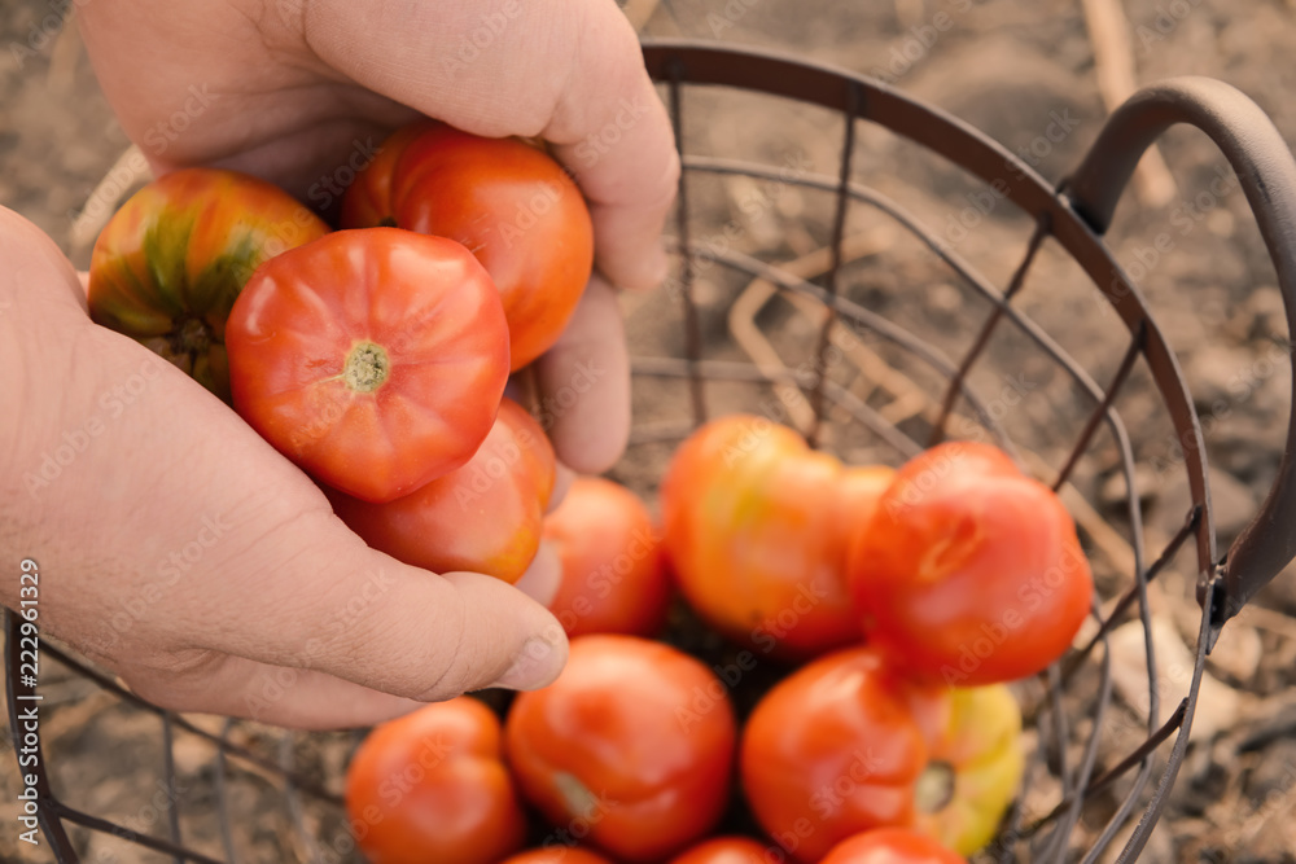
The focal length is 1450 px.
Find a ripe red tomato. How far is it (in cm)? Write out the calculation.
Location: (371, 358)
Opposite edges: (226, 340), (506, 376)
Size in pixels = √((506 - 226)² + (376 - 340)²) = 282 px
Physical size ≈ 6.0 cm
Depth = focal length · physical size / size in pixels = 1450 · 6.0 / 282 = 30.9 cm
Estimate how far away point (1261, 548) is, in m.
0.294
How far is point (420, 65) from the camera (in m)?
0.351
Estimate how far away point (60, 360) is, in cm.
29.5
